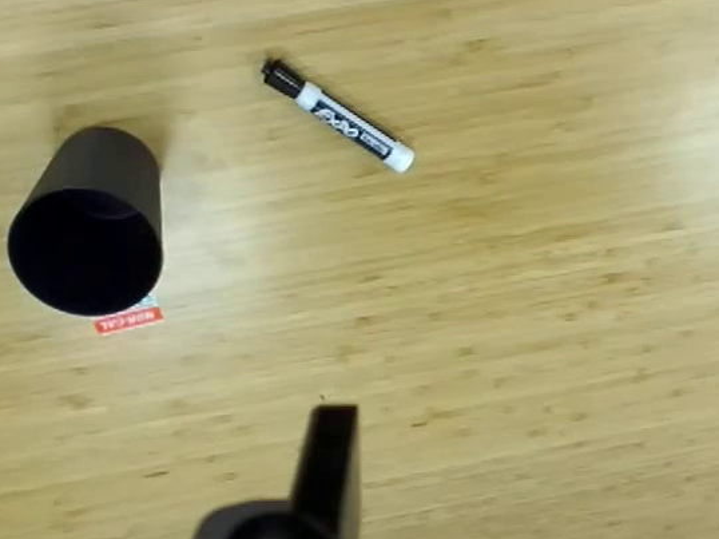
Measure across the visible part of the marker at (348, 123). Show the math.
Real size ~ 12.0 cm
Opposite edges: (264, 67), (411, 165)
Size in pixels = sqrt((411 - 264)**2 + (165 - 67)**2) = 177 px
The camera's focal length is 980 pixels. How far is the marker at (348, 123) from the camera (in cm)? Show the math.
Distance from the camera = focal length * real size / size in pixels = 980 * 12.0 / 177 = 66.4 cm
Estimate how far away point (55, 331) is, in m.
0.75
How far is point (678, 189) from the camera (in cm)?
76.7
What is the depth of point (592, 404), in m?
0.87
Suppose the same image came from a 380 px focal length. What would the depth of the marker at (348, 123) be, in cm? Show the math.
Distance from the camera = focal length * real size / size in pixels = 380 * 12.0 / 177 = 25.8 cm
